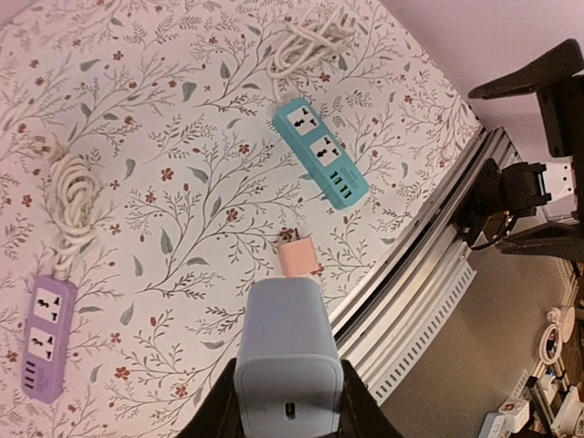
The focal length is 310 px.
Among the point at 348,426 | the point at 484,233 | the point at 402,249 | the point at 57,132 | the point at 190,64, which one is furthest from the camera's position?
the point at 484,233

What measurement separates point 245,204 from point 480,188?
0.42m

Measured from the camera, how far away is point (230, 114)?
39.9 centimetres

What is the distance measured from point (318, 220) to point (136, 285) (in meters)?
0.25

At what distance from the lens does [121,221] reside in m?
0.34

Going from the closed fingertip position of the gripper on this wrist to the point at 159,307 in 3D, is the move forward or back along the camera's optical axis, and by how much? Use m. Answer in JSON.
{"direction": "forward", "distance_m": 0.246}

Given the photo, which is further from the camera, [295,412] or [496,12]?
[496,12]

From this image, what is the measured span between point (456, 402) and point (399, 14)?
31.14 inches

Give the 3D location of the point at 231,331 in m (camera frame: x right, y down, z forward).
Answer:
(-0.071, 0.145, 0.360)

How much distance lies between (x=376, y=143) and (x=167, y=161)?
307 millimetres

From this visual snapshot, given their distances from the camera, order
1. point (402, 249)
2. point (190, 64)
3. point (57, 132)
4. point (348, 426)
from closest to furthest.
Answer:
1. point (348, 426)
2. point (57, 132)
3. point (190, 64)
4. point (402, 249)

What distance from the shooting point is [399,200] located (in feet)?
1.51

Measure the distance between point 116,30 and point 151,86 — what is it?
0.13 meters

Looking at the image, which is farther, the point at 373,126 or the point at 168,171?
the point at 373,126

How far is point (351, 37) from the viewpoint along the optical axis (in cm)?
48.5

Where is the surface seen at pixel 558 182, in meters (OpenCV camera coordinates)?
(0.412, -0.049, 0.350)

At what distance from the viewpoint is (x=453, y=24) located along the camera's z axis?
1.617 ft

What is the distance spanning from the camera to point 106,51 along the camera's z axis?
35.6cm

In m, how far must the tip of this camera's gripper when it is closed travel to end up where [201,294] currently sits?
0.29

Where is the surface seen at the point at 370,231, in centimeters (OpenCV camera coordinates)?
(11.8, 2.5, 43.7)

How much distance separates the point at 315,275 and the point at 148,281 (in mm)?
212

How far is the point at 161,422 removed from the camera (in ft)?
1.03

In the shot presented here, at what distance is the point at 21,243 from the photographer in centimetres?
29.2

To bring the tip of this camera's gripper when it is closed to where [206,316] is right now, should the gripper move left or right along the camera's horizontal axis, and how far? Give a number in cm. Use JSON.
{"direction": "left", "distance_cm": 10.0}

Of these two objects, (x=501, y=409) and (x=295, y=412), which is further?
(x=501, y=409)

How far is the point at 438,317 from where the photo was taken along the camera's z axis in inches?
17.84

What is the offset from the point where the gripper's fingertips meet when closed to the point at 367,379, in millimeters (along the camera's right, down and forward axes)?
(114, 188, 309)
